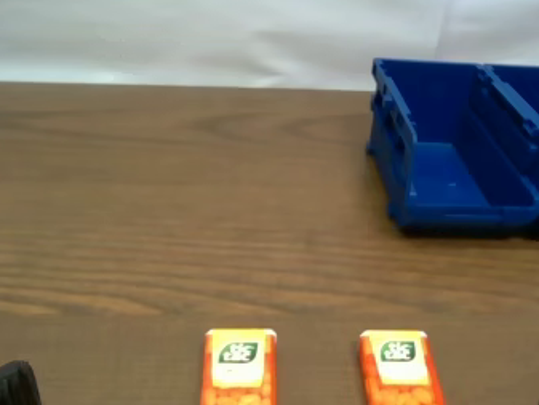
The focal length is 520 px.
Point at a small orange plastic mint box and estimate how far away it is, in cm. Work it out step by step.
Position in the image: (237, 388)
Endpoints: (202, 389), (275, 389)
Size in the image = 275 - 202 = 73 px
Physical size ~ 3.6 cm
Distance from the camera = focal length * physical size / size in the image = 520 * 3.6 / 73 = 25.6 cm
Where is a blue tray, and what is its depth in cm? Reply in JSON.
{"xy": [515, 148], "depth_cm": 38.8}
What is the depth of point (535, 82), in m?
0.473
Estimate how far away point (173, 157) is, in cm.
46.1
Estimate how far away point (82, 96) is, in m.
0.556
